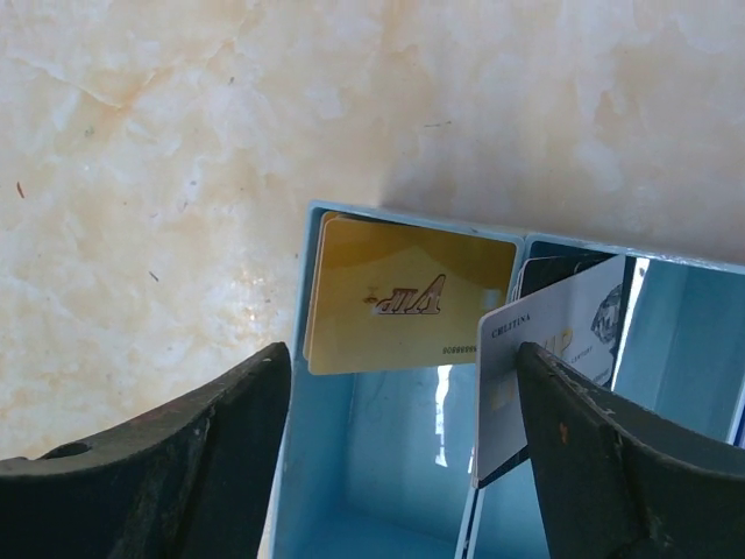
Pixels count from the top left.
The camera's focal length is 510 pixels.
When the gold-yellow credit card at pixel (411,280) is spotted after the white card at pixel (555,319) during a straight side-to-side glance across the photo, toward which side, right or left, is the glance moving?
left
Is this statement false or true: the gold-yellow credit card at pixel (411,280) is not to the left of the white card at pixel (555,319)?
false
